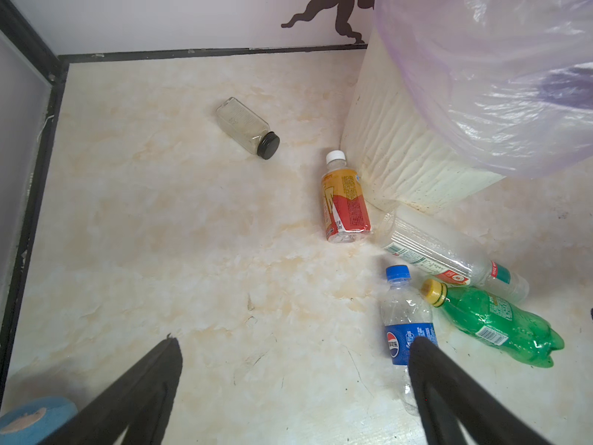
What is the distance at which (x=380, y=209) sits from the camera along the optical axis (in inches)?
15.86

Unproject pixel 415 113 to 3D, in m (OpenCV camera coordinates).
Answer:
(0.115, -0.099, 0.240)

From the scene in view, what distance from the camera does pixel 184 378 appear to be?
30.5 centimetres

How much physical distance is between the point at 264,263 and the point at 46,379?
282mm

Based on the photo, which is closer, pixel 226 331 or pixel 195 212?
pixel 226 331

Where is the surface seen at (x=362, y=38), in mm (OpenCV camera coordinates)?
(150, -391, 556)

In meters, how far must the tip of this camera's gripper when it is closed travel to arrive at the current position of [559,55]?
0.213

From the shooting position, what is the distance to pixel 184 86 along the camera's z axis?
450mm

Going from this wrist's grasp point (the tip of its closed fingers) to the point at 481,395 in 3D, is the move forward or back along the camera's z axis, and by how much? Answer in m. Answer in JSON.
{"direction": "back", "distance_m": 0.030}

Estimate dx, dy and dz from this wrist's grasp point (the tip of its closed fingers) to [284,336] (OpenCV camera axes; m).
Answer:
(-0.014, 0.092, 0.234)

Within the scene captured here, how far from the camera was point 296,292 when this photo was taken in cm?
35.0

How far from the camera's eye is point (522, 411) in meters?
0.330

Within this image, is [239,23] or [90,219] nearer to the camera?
[90,219]

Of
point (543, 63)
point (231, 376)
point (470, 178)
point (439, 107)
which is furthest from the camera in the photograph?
point (231, 376)

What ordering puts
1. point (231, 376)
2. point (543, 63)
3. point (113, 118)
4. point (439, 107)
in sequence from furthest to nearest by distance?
point (113, 118) > point (231, 376) > point (439, 107) > point (543, 63)

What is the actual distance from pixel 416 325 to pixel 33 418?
39.5cm

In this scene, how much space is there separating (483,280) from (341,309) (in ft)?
0.616

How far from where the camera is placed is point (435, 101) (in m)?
0.202

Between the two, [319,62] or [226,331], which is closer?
[226,331]

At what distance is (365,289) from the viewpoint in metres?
0.360

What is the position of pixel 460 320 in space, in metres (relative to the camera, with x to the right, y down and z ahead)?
(0.208, 0.117, 0.323)

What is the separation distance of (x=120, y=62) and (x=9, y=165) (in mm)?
244

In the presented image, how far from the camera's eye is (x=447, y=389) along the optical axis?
74 mm

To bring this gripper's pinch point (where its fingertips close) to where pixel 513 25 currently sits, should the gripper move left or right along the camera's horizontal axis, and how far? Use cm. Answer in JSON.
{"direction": "right", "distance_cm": 13.0}

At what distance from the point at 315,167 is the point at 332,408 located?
318mm

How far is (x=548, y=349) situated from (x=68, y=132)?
73.5 cm

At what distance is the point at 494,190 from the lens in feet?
1.430
